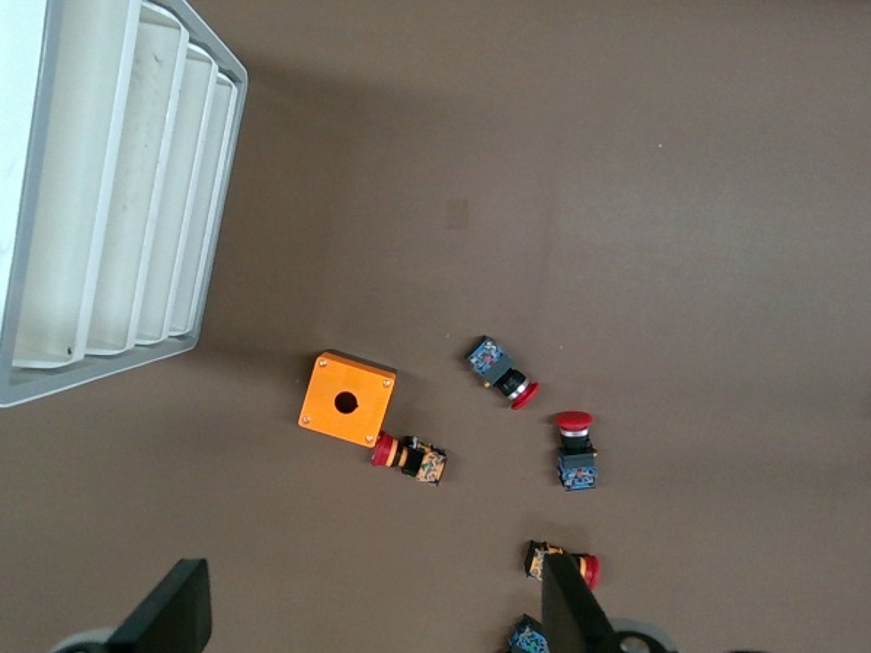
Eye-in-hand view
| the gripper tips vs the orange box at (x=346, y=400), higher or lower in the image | lower |
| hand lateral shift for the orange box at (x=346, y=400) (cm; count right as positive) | -5.6 |
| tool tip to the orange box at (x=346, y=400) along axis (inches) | 15.2 |
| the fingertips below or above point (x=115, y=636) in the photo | above |
